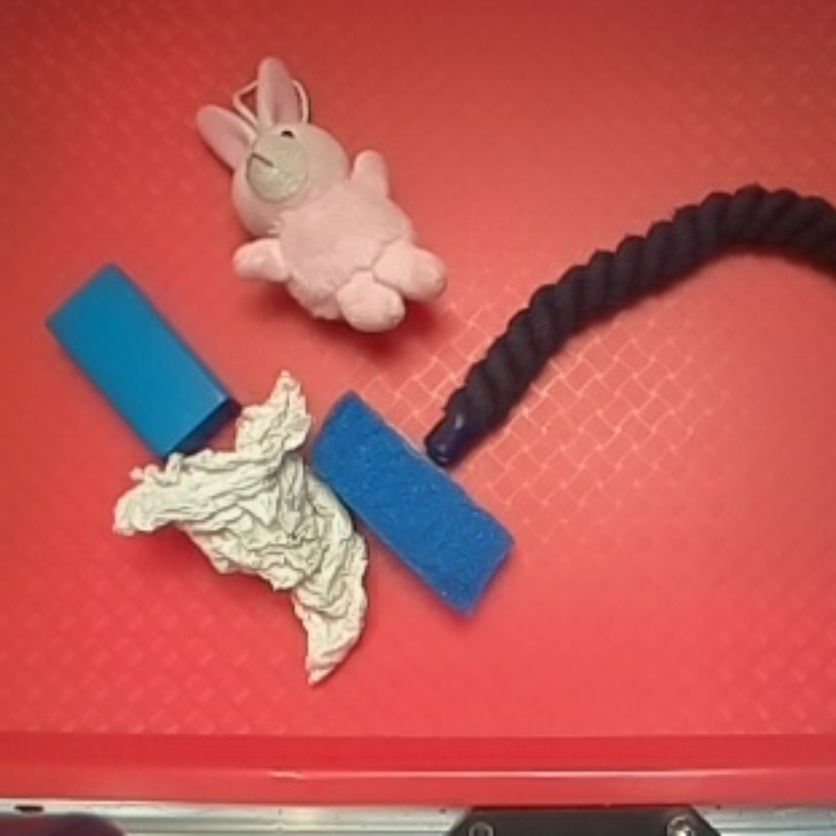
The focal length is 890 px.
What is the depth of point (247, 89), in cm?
30.0
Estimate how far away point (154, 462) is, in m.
0.296
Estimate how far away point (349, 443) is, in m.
0.278
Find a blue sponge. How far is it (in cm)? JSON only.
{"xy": [413, 497], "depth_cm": 27.8}
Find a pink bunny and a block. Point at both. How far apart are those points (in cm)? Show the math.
Pink bunny: at (322, 204), depth ≈ 27.2 cm
Block: at (140, 360), depth ≈ 28.7 cm
Offset across the image ≈ 7.7 cm
Depth offset = 28.7 − 27.2 = 1.5 cm
Distance = √(offset across the image² + depth offset²) = √(7.7² + 1.5²) = 7.8 cm
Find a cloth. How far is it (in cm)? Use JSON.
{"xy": [266, 515], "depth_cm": 26.3}
